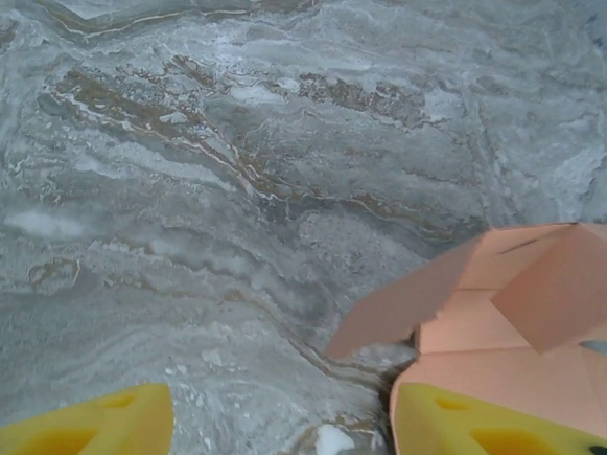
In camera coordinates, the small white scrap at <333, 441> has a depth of 8.3 in.
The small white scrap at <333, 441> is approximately 0.7 in in width.
